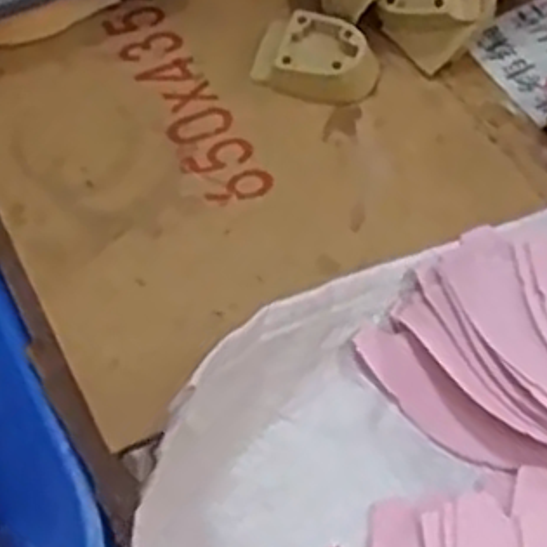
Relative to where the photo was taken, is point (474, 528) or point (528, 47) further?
point (528, 47)

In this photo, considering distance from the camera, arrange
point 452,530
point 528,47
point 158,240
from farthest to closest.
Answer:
point 528,47, point 158,240, point 452,530

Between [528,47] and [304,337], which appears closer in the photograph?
[304,337]

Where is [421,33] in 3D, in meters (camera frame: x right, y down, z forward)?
(0.071, -0.115, 0.528)

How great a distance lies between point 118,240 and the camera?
0.474 meters

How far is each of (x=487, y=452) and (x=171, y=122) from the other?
0.667 ft

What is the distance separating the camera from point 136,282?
46.7 cm

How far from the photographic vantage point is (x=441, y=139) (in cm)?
51.8

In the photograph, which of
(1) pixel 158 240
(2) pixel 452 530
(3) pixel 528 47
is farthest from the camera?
(3) pixel 528 47

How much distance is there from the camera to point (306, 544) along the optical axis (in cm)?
41.2

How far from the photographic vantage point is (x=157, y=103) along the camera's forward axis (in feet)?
1.694

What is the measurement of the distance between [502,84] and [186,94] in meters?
0.152

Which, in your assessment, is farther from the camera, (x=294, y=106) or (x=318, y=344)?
(x=294, y=106)

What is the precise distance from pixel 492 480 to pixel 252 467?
9.1cm

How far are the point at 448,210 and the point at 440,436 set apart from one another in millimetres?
109

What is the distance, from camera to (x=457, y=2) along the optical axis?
0.518 metres

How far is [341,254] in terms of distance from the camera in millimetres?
477

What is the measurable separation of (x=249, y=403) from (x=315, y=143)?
0.148m

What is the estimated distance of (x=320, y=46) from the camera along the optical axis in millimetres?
528

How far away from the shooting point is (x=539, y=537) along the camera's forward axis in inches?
16.02

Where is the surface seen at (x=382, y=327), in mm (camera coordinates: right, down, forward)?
(44, 22, 454)

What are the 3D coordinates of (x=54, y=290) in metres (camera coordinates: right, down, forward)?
(-0.090, 0.007, 0.459)
